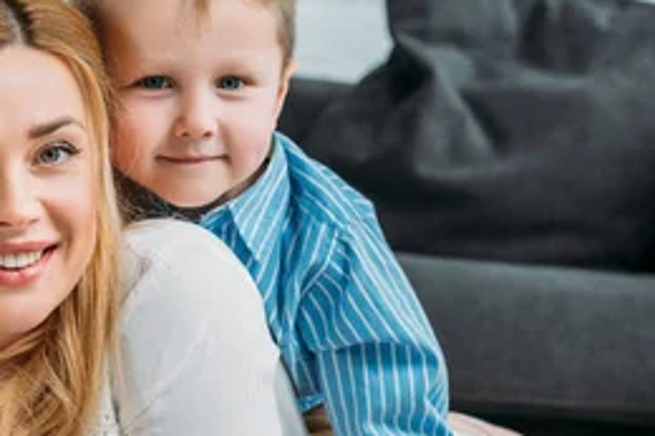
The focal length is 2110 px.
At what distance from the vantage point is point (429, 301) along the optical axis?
7.96 feet

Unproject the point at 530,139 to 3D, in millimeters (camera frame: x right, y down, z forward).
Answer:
(267, -103, 2817)

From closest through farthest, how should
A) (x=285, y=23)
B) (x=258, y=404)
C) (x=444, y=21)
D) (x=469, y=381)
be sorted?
(x=258, y=404), (x=285, y=23), (x=469, y=381), (x=444, y=21)

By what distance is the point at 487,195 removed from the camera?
9.07 ft

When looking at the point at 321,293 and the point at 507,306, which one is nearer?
the point at 321,293

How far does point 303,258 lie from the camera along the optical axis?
1518 mm

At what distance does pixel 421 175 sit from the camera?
274 centimetres

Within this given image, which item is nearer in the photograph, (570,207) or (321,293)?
(321,293)

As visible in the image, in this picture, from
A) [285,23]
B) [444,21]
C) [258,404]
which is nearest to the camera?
[258,404]

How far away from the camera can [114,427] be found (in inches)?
53.1

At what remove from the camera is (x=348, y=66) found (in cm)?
339

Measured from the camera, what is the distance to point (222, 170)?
1536mm

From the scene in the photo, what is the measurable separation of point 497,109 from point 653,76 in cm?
24

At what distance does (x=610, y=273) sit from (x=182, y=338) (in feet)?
4.43

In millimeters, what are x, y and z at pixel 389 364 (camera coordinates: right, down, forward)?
(43, 102, 1468)

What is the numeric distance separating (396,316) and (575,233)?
136cm

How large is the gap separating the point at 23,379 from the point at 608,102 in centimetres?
162

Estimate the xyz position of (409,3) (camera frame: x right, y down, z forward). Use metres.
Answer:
(0.11, -0.29, 2.93)

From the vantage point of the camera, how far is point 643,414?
8.12ft

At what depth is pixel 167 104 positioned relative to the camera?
151 centimetres

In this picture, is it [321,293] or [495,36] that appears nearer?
[321,293]

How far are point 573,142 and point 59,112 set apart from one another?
1.56 m

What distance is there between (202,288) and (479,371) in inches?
43.1
